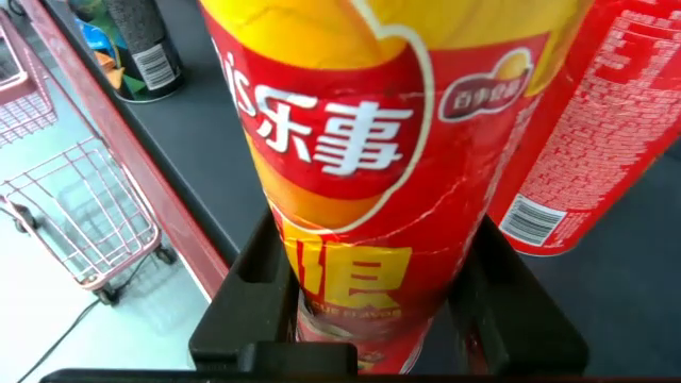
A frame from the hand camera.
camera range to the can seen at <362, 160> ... 52 millimeters
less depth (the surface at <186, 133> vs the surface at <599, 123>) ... the surface at <599, 123>
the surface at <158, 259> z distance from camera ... 1228 millimeters
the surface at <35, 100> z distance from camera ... 757 millimeters
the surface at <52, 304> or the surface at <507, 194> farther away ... the surface at <52, 304>
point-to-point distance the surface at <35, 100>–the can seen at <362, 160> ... 984 millimeters
